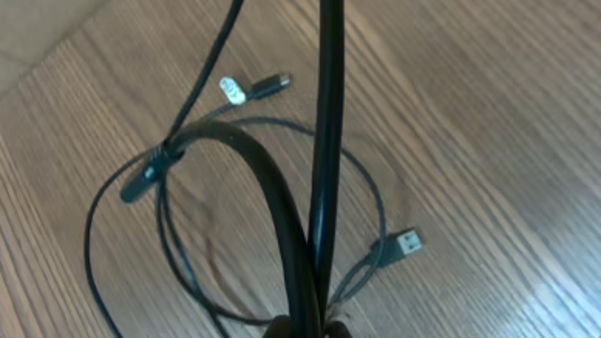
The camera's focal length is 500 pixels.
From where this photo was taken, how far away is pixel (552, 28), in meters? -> Somewhere near 0.302 m.
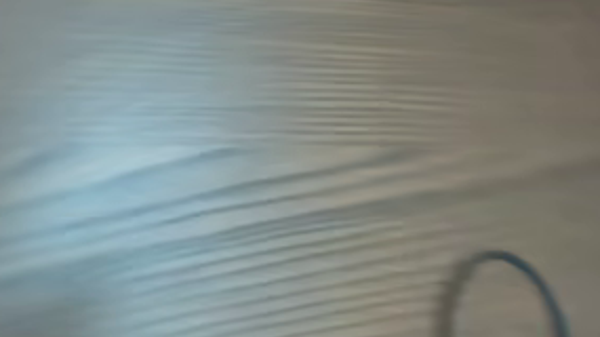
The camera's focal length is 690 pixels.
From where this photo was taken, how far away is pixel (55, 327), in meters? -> Somewhere near 0.297 m.
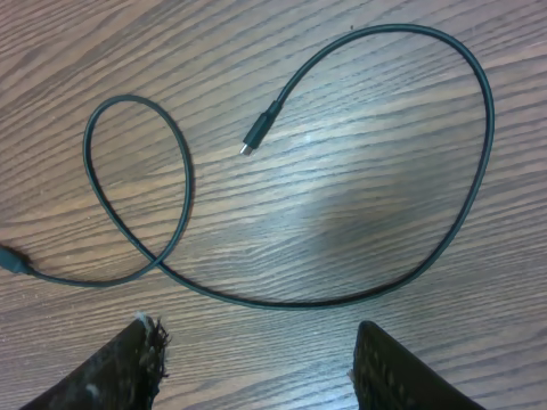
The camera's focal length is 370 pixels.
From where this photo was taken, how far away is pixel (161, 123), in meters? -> Somewhere near 0.266 m.
